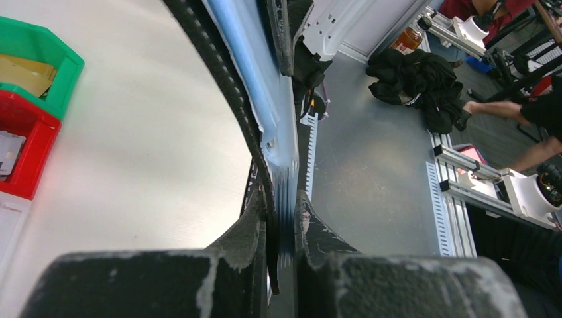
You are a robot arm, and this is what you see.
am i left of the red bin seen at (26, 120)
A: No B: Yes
A
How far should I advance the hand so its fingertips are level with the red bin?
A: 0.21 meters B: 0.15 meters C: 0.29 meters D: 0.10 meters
A
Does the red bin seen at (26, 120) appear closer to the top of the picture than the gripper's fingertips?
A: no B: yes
B
